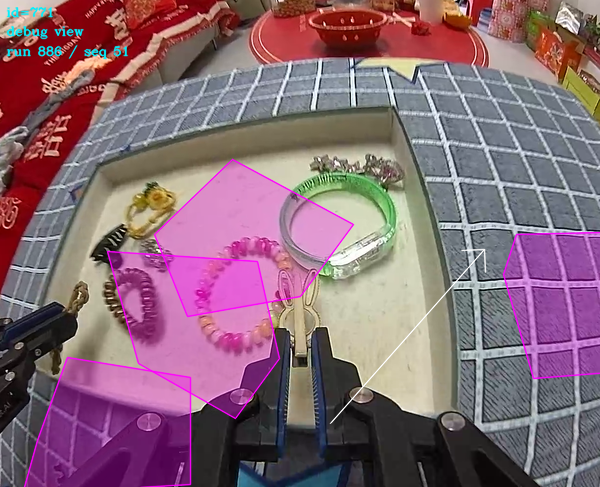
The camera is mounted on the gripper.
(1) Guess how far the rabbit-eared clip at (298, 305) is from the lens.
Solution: 5.5 inches
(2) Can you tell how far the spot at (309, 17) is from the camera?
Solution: 30.3 inches
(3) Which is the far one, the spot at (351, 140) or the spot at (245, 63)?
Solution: the spot at (245, 63)
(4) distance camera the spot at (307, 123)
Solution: 8.8 inches
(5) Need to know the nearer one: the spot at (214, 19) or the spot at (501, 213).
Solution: the spot at (501, 213)
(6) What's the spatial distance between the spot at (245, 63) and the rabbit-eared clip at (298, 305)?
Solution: 71.7 inches
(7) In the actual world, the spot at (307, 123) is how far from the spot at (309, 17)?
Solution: 33.0 inches
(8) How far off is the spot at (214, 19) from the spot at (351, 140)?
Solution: 76.1 inches
